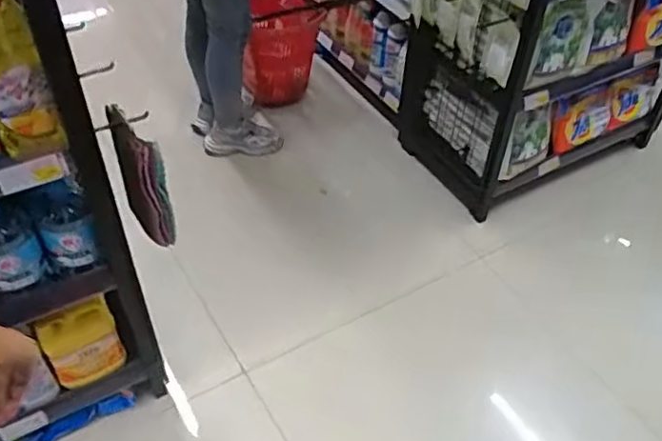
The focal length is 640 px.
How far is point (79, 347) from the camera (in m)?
1.371
